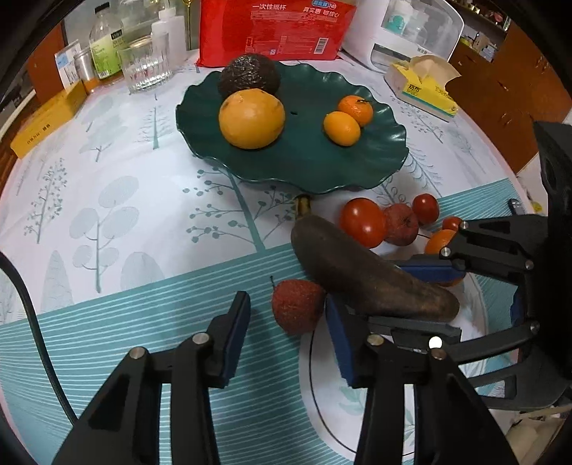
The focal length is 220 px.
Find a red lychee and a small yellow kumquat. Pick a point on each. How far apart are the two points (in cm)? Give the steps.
Red lychee: at (297, 306), depth ≈ 10.7 cm
Small yellow kumquat: at (341, 128), depth ≈ 17.4 cm
Difference in the image plane ≈ 14.2 cm
Depth difference = 17.4 - 10.7 = 6.7 cm
Straight-line distance = √(difference in the image plane² + depth difference²) = √(14.2² + 6.7²) = 15.7 cm
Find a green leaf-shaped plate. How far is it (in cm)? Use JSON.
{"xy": [304, 168], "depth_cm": 16.9}
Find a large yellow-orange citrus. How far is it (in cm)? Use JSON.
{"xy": [252, 119], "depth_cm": 14.1}
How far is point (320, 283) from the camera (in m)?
0.12
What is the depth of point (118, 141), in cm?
17.3
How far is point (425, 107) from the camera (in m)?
0.29
